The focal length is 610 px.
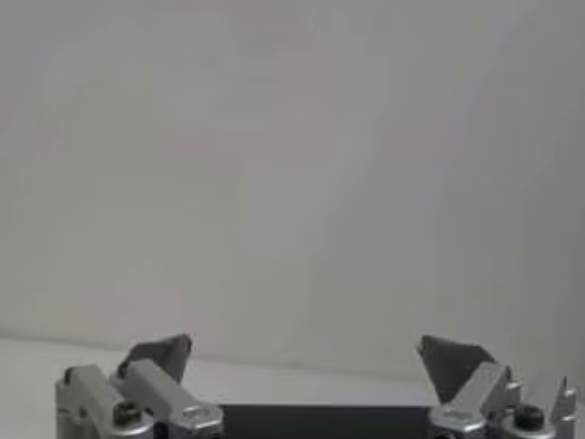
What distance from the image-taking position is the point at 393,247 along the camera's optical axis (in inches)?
23.43

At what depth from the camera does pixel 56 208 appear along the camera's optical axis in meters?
0.60

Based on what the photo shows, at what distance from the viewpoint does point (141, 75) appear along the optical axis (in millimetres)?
572

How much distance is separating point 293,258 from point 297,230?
2.8 centimetres

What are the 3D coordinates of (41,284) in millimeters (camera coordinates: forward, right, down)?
(616, -257, 66)

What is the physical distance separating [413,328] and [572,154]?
0.738 ft

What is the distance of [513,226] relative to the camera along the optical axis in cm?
58.8

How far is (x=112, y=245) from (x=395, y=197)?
28.4 cm

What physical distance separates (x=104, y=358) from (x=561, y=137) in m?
0.49

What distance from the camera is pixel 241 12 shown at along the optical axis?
557 mm

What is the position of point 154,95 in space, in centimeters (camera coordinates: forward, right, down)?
(57.6, -13.2, -11.9)

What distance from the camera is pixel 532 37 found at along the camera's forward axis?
0.55 m

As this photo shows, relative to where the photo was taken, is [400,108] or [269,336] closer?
[400,108]

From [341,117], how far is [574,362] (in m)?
0.34

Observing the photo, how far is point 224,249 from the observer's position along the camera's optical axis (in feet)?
1.97

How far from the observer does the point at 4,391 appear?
20.61 inches

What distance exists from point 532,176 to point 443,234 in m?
0.10

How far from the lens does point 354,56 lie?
560 mm

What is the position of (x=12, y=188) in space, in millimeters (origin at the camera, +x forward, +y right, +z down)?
(598, -281, -32)

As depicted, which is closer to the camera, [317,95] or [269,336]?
[317,95]
